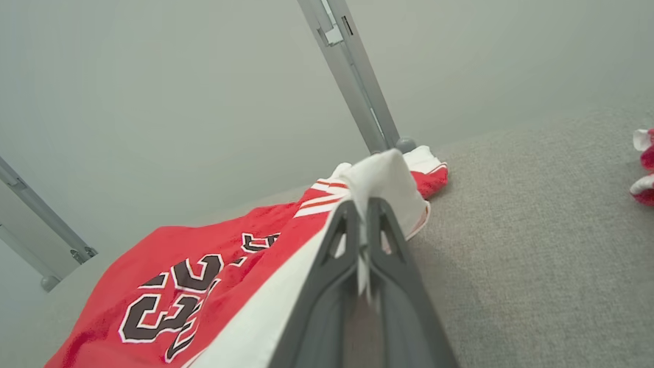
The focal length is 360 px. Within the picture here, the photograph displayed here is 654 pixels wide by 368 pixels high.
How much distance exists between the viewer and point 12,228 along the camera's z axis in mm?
1038

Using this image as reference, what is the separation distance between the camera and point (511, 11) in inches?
22.37

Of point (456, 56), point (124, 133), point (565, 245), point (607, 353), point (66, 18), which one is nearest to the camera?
point (607, 353)

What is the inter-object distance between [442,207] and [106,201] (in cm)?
103.0

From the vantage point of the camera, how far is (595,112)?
0.32 metres

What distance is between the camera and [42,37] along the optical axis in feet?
2.65

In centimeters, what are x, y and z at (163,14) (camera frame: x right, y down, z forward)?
(-31.6, -32.9, 71.5)

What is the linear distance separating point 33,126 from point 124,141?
263mm

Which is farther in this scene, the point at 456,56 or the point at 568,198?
the point at 456,56

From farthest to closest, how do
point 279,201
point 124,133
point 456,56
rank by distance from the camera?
point 124,133 → point 456,56 → point 279,201

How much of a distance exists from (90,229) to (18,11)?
2.026ft

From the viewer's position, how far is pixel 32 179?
1063 mm

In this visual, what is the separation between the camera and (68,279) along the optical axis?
1.945 feet

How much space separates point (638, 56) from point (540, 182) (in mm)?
496

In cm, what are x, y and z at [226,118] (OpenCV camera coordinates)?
(-21.8, -14.3, 80.6)

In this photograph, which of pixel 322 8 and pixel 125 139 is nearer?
pixel 322 8

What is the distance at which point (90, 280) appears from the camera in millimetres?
539

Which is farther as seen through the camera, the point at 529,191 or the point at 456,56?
the point at 456,56

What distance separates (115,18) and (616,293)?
2.940 feet

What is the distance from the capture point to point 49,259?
3.621 feet

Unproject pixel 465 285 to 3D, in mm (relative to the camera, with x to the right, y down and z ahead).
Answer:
(86, 63, 221)

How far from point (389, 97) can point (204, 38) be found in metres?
0.38

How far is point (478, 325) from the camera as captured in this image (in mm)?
197
